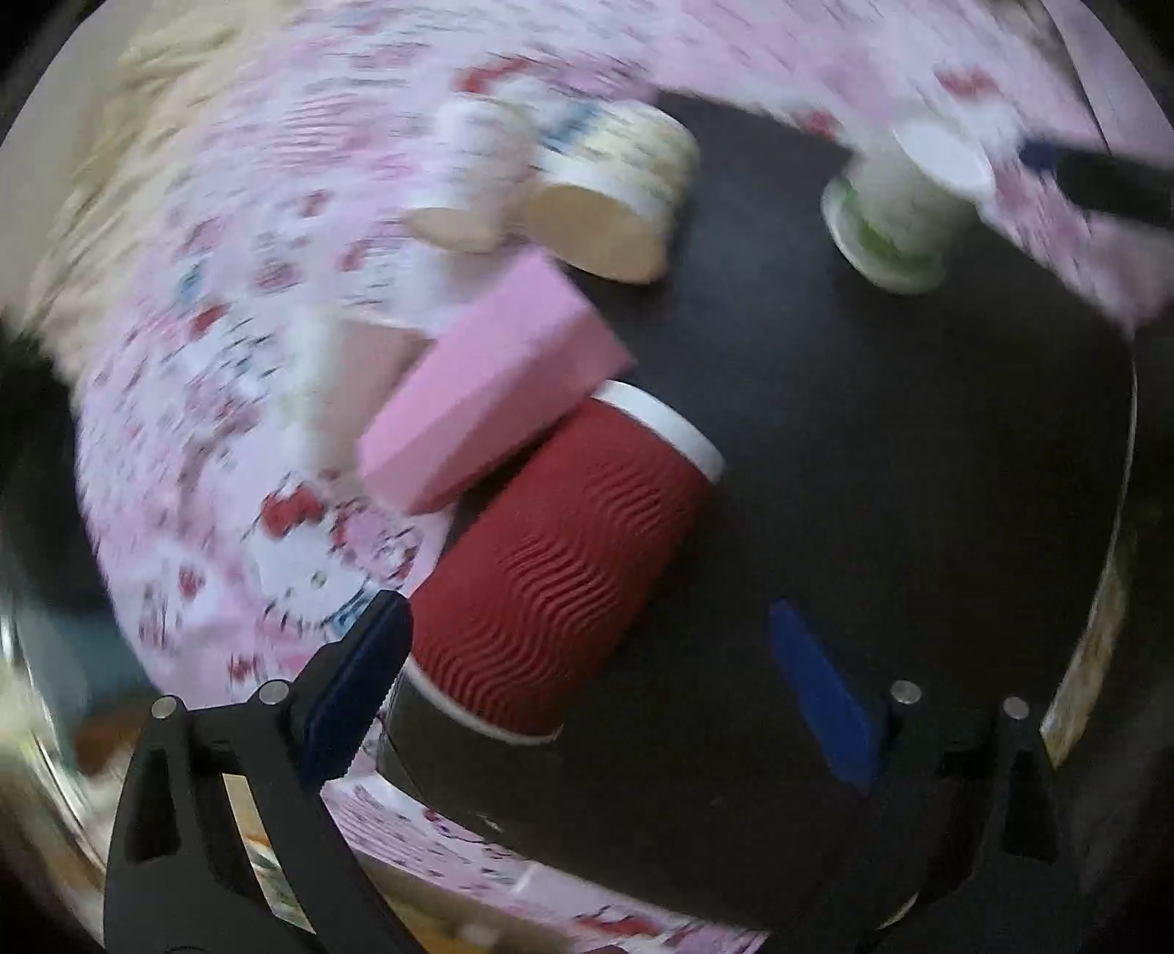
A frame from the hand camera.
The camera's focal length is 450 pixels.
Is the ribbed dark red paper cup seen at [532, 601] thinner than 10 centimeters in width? Yes
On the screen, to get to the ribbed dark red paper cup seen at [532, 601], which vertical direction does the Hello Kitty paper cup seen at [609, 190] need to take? down
